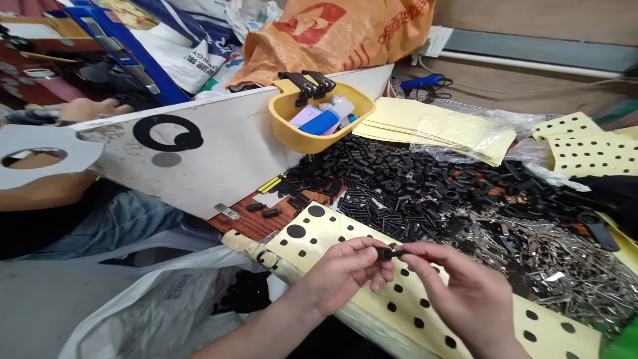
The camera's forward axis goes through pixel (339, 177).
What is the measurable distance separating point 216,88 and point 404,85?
71.0 cm

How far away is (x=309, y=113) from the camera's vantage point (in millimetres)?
297

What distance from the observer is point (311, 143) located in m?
0.255

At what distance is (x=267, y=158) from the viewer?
33.8cm

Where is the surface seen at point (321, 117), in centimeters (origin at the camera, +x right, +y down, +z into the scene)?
(-2.8, -12.5, 24.8)

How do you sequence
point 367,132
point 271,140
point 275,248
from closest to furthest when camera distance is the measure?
point 275,248, point 271,140, point 367,132

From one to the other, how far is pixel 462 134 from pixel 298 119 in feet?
1.564

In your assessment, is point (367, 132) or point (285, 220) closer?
point (285, 220)

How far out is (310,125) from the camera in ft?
0.771

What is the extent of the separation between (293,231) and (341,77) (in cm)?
120.3

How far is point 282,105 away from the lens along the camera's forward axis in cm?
25.3

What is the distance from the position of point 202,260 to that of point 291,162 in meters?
0.367

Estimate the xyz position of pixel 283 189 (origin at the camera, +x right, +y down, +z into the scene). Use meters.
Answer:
(-0.137, 0.037, 0.386)

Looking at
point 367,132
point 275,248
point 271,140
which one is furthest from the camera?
point 367,132

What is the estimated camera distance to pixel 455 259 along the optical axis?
151 mm

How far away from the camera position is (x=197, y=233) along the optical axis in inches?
26.72

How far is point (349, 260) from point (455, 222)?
27.6cm

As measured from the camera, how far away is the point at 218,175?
10.72 inches

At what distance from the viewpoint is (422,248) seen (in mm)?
168

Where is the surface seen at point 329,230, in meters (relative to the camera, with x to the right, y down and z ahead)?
(-0.019, 0.138, 0.312)

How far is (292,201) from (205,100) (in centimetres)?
26.9

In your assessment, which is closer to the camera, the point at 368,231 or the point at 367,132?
the point at 368,231
